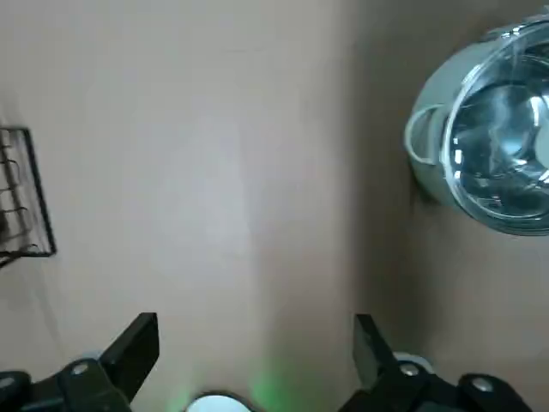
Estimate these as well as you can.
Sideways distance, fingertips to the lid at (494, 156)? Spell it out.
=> right: twelve inches
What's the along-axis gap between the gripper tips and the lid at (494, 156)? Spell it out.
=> twelve inches
